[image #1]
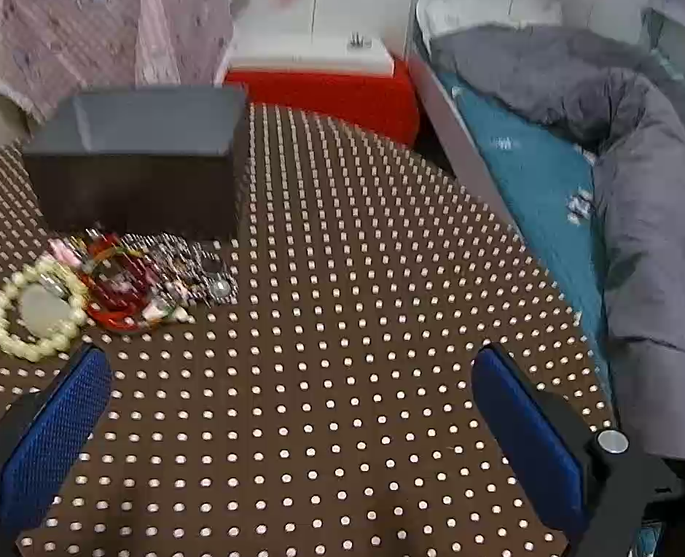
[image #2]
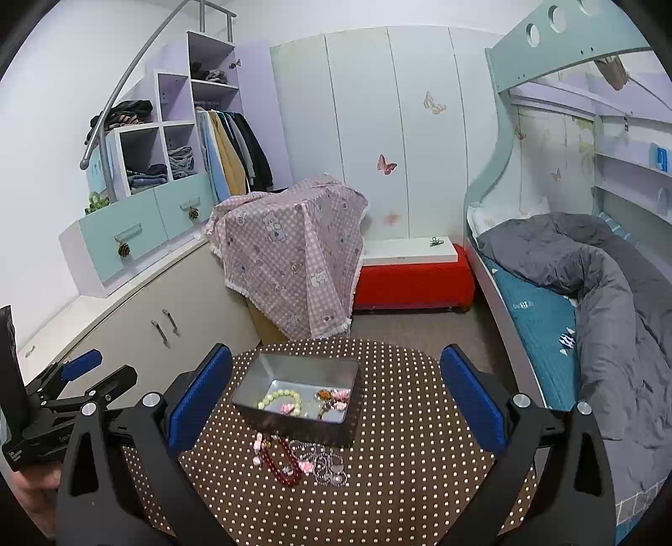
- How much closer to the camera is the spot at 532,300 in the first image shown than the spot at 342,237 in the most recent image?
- 105.2 cm
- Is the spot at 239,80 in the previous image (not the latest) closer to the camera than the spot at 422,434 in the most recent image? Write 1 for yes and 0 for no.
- 0
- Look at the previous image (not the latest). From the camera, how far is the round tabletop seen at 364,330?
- 24.9 cm
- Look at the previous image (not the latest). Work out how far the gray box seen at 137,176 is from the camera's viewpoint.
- 24.0 cm
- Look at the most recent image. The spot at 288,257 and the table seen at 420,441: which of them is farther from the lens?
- The spot at 288,257
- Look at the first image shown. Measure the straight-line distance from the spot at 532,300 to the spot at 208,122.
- 23.8 cm
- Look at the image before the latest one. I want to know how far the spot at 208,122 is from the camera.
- 25.9 cm
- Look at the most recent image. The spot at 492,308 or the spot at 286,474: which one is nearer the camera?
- The spot at 286,474
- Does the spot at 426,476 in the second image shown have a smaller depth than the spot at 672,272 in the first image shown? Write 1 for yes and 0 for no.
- 1
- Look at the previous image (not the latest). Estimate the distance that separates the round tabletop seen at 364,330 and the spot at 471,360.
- 6.3 cm
